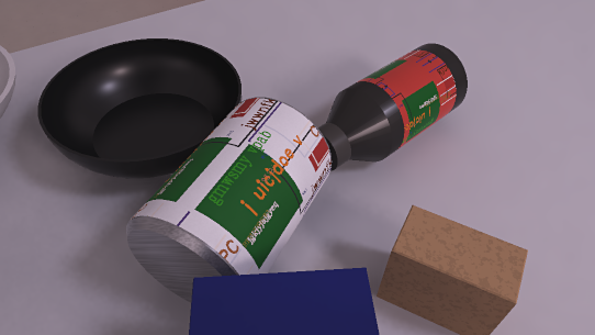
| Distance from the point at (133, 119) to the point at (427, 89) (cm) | 22.0 cm |
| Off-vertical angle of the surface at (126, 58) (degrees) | 18° |
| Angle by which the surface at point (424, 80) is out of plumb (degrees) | 62° |
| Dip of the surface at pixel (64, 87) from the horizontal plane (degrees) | 77° |
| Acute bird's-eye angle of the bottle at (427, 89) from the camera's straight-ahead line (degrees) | 47° |
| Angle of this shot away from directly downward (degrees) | 43° |
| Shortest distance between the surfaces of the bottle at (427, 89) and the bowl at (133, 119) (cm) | 5.0 cm |
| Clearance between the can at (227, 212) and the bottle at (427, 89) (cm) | 0.8 cm |
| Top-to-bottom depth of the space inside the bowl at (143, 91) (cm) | 3.5 cm |
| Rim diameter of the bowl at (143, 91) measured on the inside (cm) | 13.1 cm |
